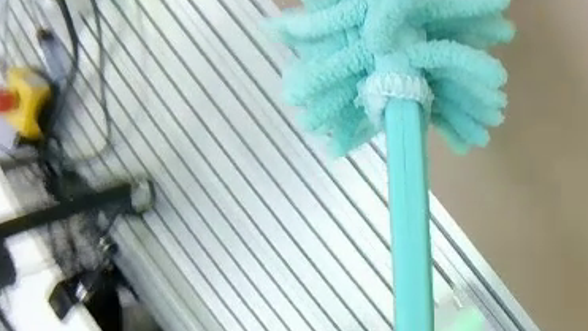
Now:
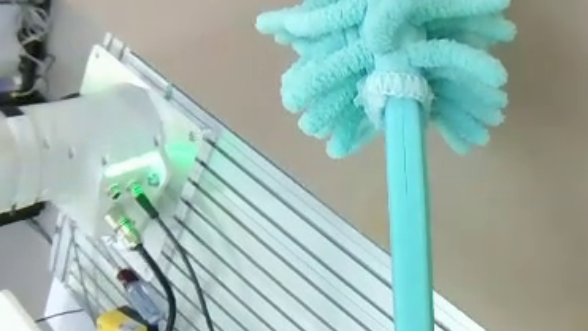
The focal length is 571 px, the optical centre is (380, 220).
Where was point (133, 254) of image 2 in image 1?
[54, 7]
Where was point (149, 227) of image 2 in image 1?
out of view
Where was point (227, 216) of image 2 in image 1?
out of view
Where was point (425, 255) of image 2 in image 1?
moved
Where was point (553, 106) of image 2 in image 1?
out of view
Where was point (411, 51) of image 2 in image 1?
moved
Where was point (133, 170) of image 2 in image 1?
out of view
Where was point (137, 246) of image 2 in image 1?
out of view
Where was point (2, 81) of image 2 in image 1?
out of view
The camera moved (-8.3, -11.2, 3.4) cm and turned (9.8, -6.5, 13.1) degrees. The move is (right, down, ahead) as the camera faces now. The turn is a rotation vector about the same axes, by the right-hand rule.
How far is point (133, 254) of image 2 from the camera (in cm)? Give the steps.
Match in image 1: (54, 7)
Lens distortion: too large to triangulate
Depth by eye ~ 71.8 cm
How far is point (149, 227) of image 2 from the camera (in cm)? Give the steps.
Match in image 1: out of view, so can't triangulate
Depth by eye ~ 67.9 cm
